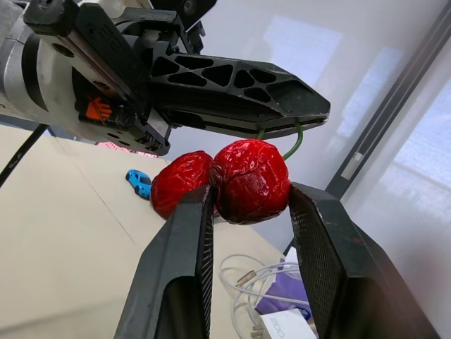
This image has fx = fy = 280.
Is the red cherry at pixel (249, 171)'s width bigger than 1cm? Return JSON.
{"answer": true}
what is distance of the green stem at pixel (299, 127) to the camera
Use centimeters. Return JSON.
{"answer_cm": 10.8}
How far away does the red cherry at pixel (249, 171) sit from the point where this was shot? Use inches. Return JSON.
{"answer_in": 3.7}
